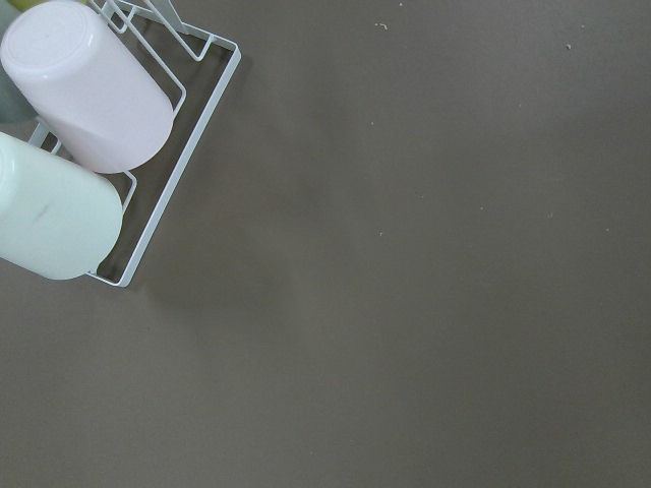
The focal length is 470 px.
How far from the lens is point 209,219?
1.310 feet

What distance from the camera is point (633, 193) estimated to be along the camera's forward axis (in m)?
0.384

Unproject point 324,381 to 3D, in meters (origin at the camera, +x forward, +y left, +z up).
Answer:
(0.373, 0.001, -0.106)

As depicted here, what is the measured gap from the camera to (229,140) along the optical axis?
1.344 feet

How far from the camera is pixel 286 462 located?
0.364 meters

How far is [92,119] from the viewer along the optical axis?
0.274m

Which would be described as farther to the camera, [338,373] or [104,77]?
[338,373]

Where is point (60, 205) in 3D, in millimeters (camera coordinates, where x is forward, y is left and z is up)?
(267, 150, 23)

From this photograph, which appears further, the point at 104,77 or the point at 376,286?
the point at 376,286

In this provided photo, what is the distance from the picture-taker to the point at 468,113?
40.3 cm

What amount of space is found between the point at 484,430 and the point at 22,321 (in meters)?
0.383

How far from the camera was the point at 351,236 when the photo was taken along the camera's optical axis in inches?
15.37

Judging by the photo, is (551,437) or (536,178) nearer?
(551,437)

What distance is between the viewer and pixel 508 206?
0.388 m

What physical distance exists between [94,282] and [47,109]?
0.173m

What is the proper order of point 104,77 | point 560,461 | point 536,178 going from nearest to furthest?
point 104,77
point 560,461
point 536,178

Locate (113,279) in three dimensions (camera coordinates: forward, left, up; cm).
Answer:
(39.5, 17.8, -2.7)

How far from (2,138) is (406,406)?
317 millimetres

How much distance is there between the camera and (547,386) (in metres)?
0.363

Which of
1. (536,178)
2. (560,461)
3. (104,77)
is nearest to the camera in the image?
(104,77)

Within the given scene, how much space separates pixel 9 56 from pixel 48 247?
0.343 ft

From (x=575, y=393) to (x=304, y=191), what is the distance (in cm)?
26.5

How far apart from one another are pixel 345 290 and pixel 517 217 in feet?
0.500
